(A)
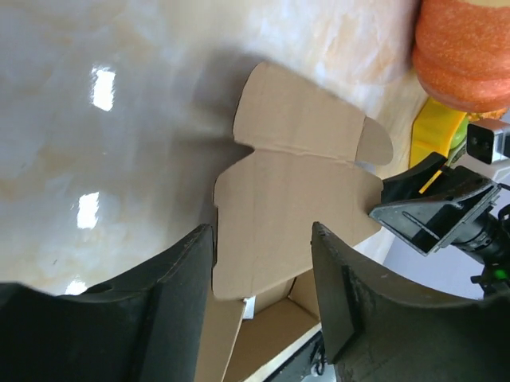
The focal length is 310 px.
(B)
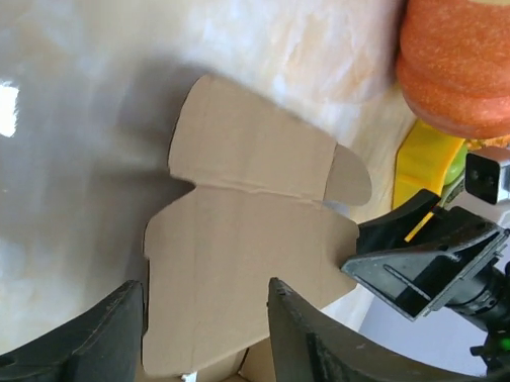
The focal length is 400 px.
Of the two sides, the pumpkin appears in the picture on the right.
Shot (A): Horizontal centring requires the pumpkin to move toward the left.
